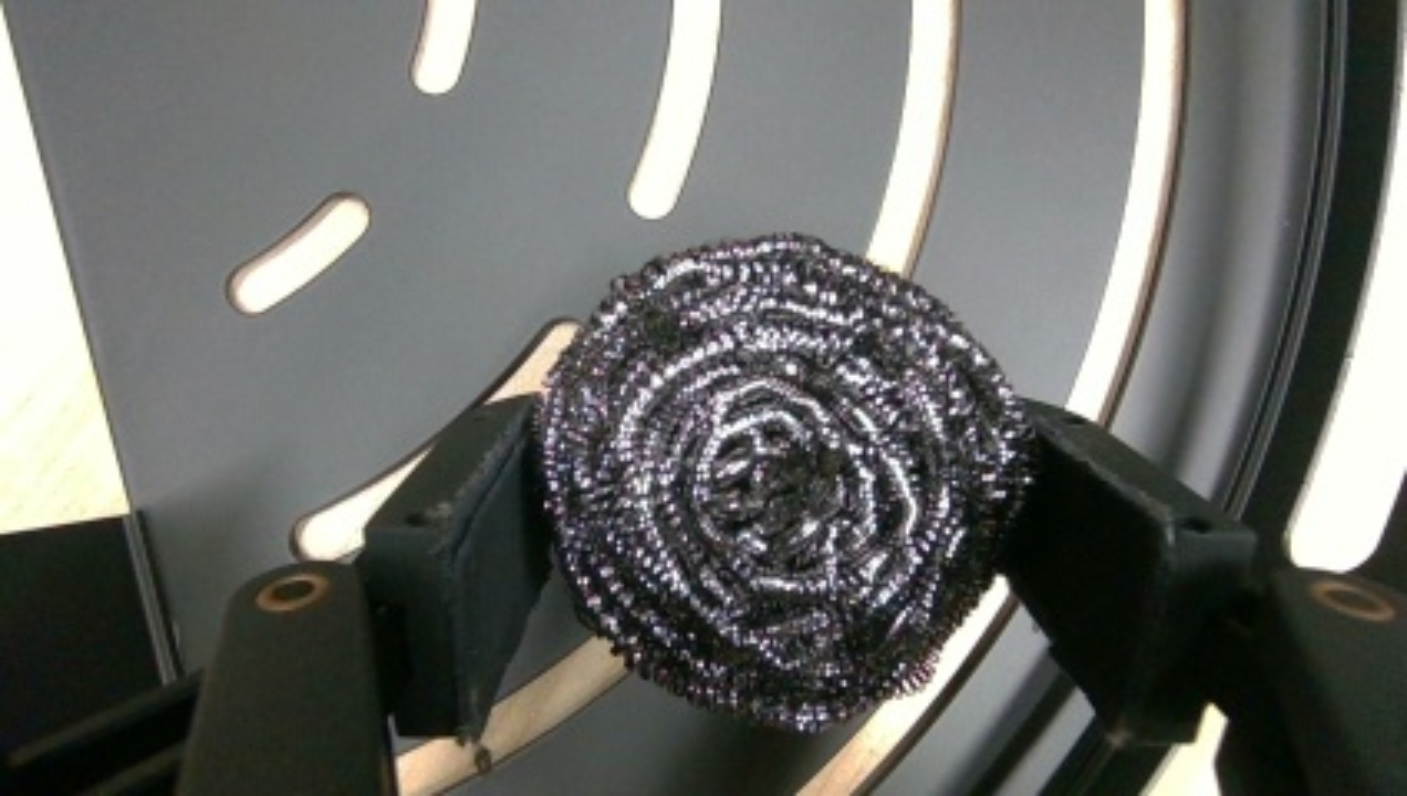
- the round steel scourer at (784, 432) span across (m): 0.054
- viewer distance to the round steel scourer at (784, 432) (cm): 7.6
